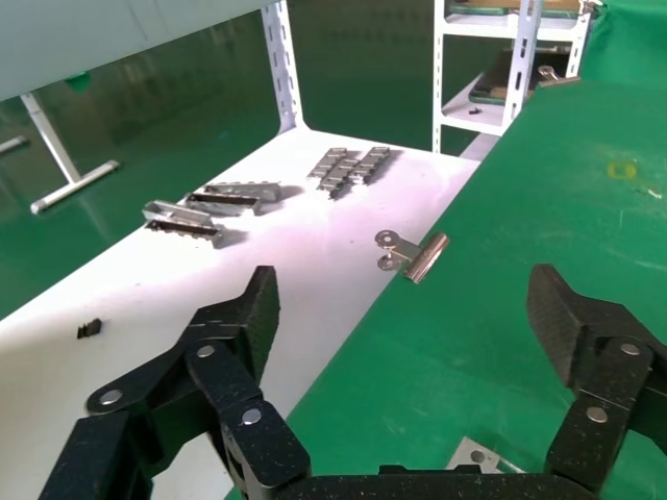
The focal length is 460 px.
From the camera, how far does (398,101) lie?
2598mm

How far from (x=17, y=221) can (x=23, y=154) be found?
0.818m

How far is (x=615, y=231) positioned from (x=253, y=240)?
0.454 meters

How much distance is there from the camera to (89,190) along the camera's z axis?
253.2cm

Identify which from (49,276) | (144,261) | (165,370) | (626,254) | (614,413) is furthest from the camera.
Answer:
(49,276)

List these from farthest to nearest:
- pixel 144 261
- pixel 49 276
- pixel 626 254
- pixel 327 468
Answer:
pixel 49 276
pixel 144 261
pixel 626 254
pixel 327 468

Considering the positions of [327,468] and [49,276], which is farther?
[49,276]

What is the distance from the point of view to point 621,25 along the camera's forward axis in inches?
42.42

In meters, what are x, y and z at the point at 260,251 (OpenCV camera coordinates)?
(-0.099, 0.002, 0.636)

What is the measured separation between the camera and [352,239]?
630 mm

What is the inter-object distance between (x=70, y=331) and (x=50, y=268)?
174.2 cm

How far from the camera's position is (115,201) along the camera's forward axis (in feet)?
7.903

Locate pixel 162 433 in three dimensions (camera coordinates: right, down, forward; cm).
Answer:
(-3.9, 4.2, 10.6)

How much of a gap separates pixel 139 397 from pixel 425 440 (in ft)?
0.751

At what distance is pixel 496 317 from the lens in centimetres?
35.7

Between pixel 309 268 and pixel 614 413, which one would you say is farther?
pixel 309 268

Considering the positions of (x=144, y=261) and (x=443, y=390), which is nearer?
(x=443, y=390)

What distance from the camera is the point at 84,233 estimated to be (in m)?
2.217

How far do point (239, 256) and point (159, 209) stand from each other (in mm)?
180

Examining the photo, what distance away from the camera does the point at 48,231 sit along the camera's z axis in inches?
89.75

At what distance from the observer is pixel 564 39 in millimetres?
1224

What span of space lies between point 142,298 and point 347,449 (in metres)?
0.405

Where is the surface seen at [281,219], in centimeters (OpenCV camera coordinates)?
(-7.5, -4.6, 68.9)
